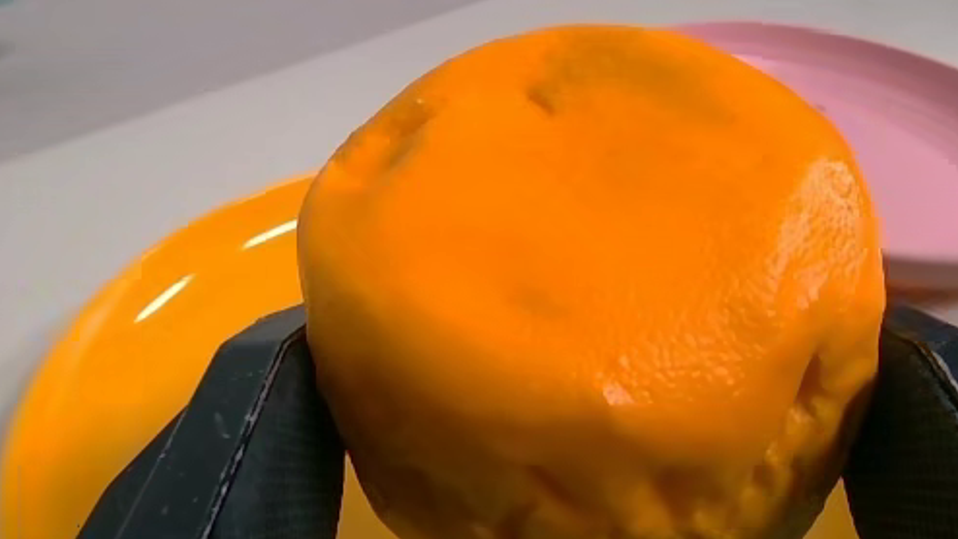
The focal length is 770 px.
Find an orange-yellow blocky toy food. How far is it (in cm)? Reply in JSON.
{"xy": [594, 282], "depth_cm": 7.1}
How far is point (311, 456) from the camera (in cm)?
8.0
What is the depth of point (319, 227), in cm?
7.8
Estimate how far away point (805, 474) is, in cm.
7.7
